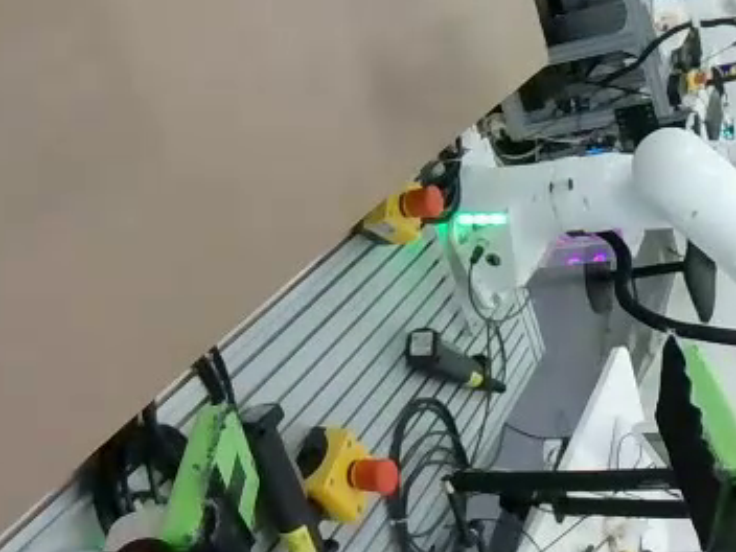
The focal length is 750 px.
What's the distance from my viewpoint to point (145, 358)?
49.5 centimetres
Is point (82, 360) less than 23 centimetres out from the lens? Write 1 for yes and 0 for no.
0
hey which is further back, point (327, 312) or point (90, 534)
Point (327, 312)
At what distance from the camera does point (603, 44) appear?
270.1 centimetres
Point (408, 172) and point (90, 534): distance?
47.2 centimetres
